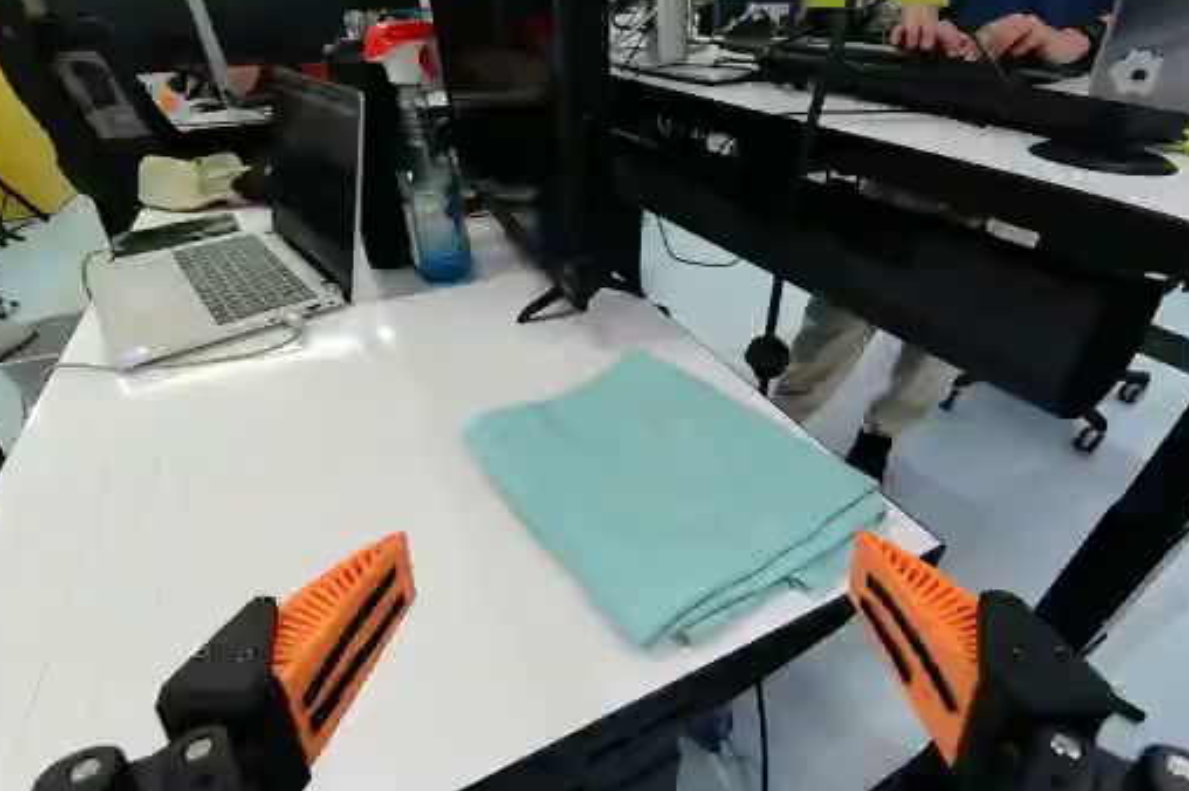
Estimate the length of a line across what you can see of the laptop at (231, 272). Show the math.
True size ≈ 31.8 cm
Edge pixels: (147, 364), (363, 130)
Apparent size = sqrt((363 - 147)^2 + (364 - 130)^2) = 318 px
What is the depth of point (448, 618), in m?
0.32
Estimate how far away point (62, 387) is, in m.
0.52
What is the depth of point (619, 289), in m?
0.65
